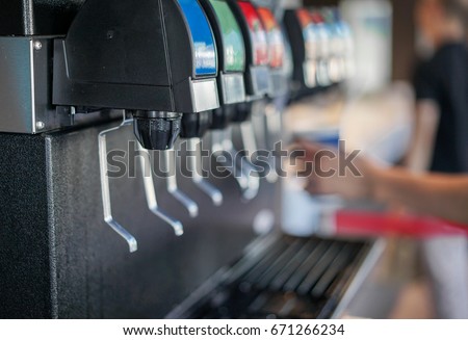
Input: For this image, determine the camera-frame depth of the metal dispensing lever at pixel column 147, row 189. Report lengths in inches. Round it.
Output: Around 44 inches.
